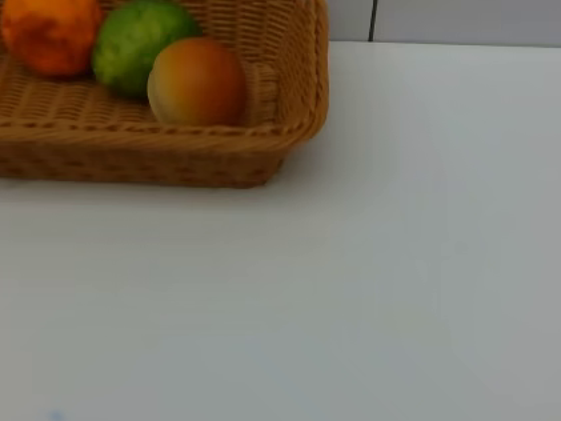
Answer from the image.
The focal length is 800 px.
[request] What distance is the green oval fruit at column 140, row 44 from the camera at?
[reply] 22.3 inches
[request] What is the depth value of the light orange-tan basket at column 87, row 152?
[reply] 20.3 inches
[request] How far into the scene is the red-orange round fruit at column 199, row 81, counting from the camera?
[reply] 20.9 inches
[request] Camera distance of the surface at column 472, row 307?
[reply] 19.3 inches
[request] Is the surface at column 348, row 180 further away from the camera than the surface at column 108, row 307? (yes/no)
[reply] Yes
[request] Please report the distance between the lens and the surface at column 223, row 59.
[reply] 21.6 inches
